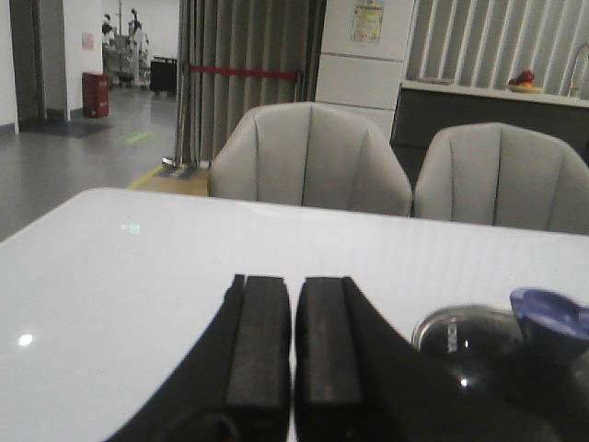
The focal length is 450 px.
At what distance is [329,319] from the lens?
0.093 meters

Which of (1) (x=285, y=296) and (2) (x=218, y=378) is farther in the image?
(1) (x=285, y=296)

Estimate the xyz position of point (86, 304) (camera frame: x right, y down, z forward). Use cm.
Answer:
(-22.8, 11.3, 49.7)

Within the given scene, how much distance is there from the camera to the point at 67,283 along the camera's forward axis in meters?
0.535

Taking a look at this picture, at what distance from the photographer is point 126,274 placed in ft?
1.871

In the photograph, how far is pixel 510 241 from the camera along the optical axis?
2.753ft

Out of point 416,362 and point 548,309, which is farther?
point 548,309

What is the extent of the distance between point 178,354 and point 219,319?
376 mm

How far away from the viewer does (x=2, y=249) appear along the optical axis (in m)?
0.600

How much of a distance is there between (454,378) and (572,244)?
3.085ft

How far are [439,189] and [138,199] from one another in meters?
0.685

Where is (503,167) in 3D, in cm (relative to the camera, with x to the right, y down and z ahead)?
(53.5, -8.6, 116.6)

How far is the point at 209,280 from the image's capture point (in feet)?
1.895

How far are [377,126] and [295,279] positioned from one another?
655 mm

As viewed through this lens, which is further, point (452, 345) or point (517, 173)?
point (517, 173)

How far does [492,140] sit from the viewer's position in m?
1.182

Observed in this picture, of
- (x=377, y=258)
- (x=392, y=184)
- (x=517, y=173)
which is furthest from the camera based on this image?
(x=517, y=173)

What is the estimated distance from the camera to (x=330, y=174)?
1121 millimetres

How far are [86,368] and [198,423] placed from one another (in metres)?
0.396

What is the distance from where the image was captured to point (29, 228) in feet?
2.216

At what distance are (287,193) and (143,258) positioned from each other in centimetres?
54.6

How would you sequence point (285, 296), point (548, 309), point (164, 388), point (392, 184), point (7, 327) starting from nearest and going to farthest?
point (164, 388)
point (285, 296)
point (548, 309)
point (7, 327)
point (392, 184)

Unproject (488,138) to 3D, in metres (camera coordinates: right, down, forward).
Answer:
(0.501, -0.161, 1.179)
